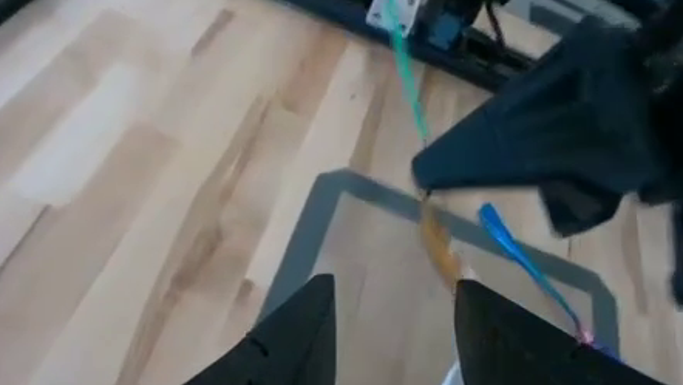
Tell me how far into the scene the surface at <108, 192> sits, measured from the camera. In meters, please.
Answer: 0.408
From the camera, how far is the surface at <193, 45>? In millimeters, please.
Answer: 529
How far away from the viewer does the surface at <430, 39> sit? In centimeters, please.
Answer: 56.5
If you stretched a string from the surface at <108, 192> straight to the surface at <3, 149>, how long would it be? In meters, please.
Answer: 0.091
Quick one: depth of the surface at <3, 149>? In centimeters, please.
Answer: 40.8
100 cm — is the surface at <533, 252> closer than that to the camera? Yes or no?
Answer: Yes
